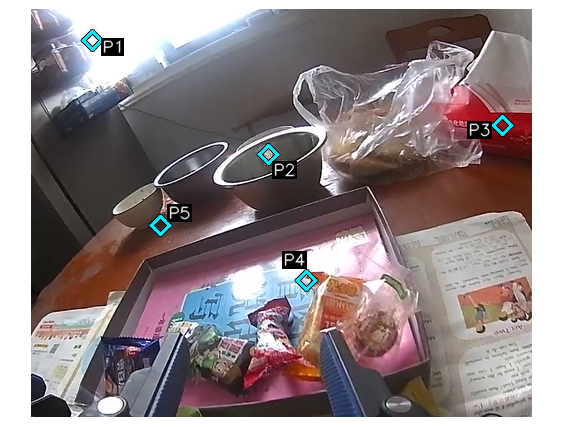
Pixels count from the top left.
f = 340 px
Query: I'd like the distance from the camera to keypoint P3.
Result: approximately 353 millimetres
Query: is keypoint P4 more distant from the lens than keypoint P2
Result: no
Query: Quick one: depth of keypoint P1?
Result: approximately 1113 millimetres
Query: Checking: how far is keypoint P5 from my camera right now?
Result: approximately 616 millimetres
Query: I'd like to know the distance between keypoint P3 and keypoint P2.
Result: approximately 359 millimetres
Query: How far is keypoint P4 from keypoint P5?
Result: approximately 396 millimetres
